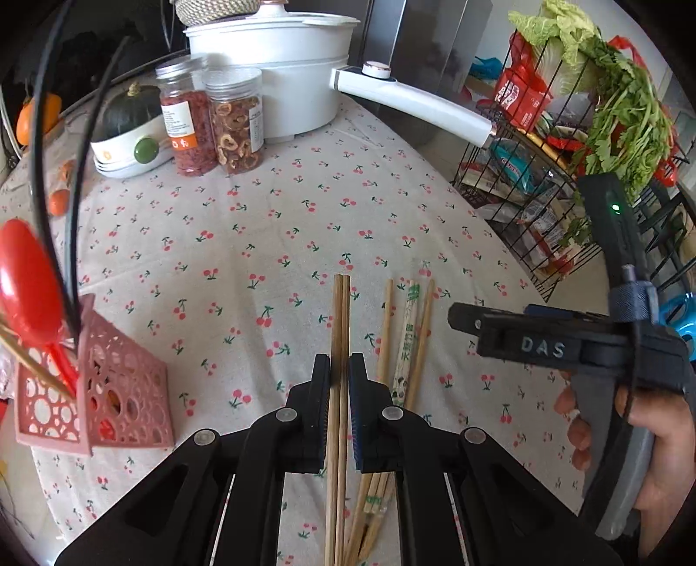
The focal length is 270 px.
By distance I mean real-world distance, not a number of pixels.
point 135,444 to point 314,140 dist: 38.6 cm
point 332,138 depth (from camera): 33.6 cm
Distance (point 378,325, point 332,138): 28.0 cm
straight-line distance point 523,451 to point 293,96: 44.1 cm
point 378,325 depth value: 21.2 cm
